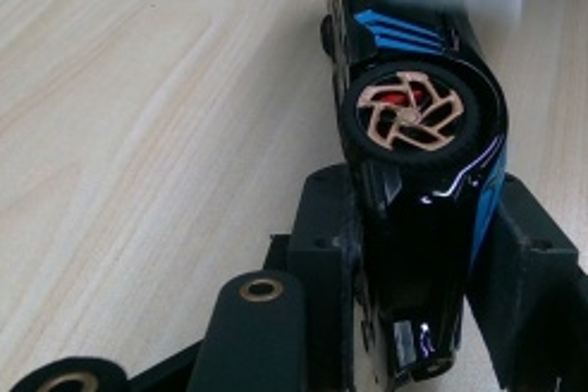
Does the black toy car at x=421, y=111 surpass 4 cm in width?
Answer:
No
